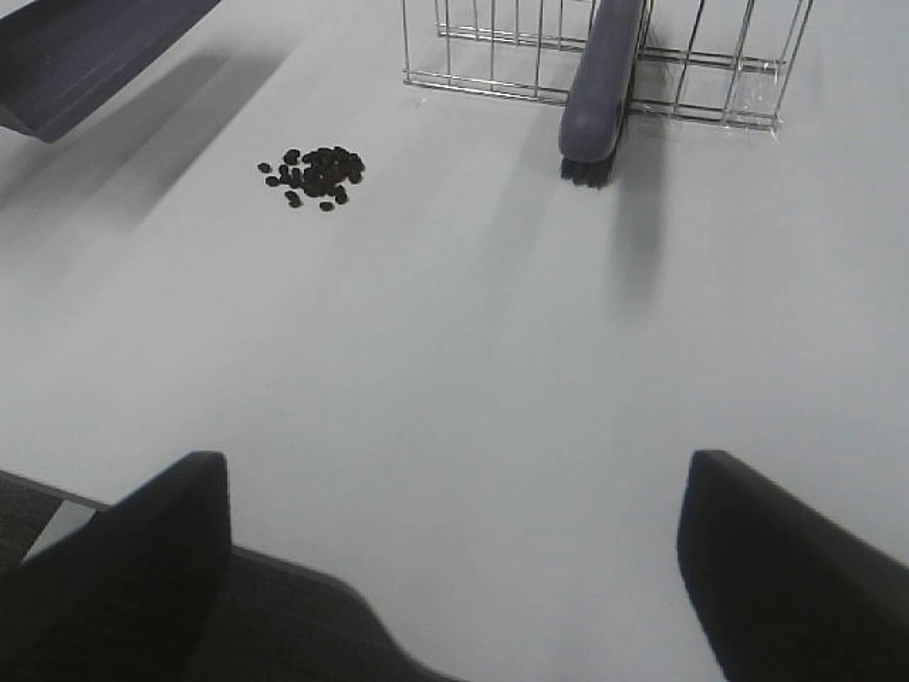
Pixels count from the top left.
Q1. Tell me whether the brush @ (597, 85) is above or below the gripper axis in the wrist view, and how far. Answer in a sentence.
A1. The vertical component of the brush @ (597, 85)'s offset from the gripper axis, in the wrist image, is 5.3 cm up.

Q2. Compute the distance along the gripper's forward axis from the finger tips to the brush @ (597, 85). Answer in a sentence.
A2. Moving straight along its axis, the tool tip reaches the level of the brush @ (597, 85) after 26.8 cm.

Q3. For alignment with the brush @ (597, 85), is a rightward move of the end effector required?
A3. yep

